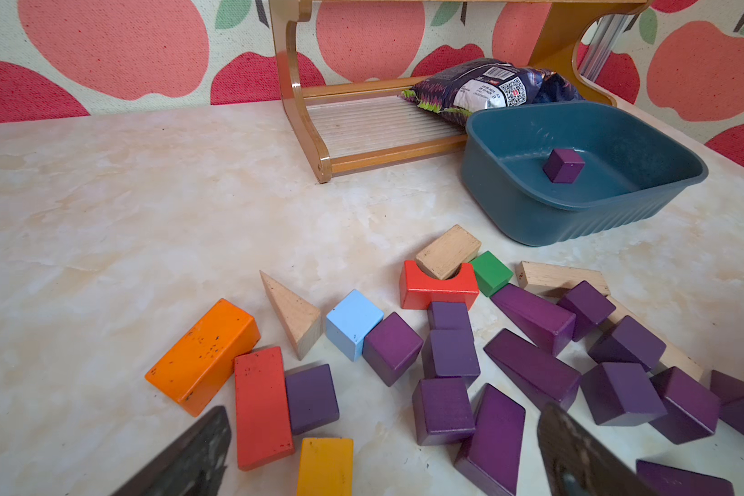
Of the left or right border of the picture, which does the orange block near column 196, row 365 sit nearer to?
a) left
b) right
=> a) left
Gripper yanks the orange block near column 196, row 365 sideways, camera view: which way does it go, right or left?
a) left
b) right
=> b) right
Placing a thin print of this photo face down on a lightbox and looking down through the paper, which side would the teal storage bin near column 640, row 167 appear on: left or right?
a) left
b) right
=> a) left
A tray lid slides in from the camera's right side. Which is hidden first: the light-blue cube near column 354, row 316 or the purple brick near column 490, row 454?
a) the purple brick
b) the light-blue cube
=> a) the purple brick
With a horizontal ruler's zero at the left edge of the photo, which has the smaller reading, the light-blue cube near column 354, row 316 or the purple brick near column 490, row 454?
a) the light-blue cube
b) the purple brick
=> a) the light-blue cube
